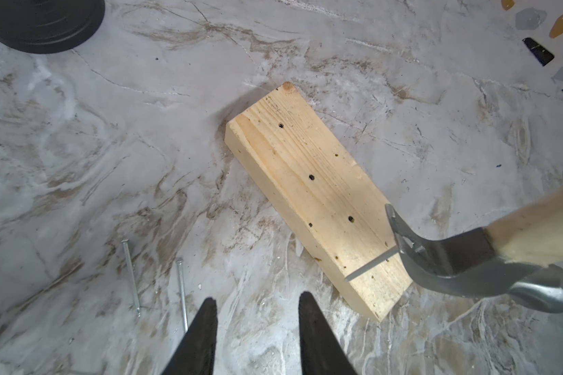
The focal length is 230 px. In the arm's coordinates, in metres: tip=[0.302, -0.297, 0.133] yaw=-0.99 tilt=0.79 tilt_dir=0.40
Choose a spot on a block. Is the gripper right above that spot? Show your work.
Block: pixel (302, 163)
Where the gripper would land: (226, 281)
Offset right in the picture ≈ 0.061 m
Offset up in the picture ≈ 0.093 m
Picture right, in the arm's axes = (cos(yaw), sin(yaw)) = (cos(-0.99), sin(-0.99)) = (0.549, -0.836)
Picture up, in the arm's axes = (-sin(yaw), cos(yaw)) = (0.836, 0.549)
Move = offset right × picture right + offset up × picture up = 0.061 × (0.549, -0.836) + 0.093 × (0.836, 0.549) = (0.111, 0.000) m
New position = tip + move = (0.302, -0.297) + (0.111, 0.000) = (0.413, -0.297) m
Distance to move = √(0.111² + 0.000²) = 0.111 m
Lined up (within 0.02 m)? 0.111 ≥ 0.02, so no
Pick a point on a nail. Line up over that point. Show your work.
Nail: pixel (369, 266)
Where the gripper would land: (226, 281)
Offset right in the picture ≈ 0.116 m
Offset up in the picture ≈ 0.012 m
Picture right, in the arm's axes = (cos(yaw), sin(yaw)) = (cos(-0.99), sin(-0.99)) = (0.549, -0.836)
Picture up, in the arm's axes = (-sin(yaw), cos(yaw)) = (0.836, 0.549)
Move = offset right × picture right + offset up × picture up = 0.116 × (0.549, -0.836) + 0.012 × (0.836, 0.549) = (0.074, -0.090) m
New position = tip + move = (0.302, -0.297) + (0.074, -0.090) = (0.376, -0.387) m
Distance to move = √(0.074² + (-0.090)²) = 0.117 m
Already lined up (within 0.02 m)? 0.117 ≥ 0.02, so no
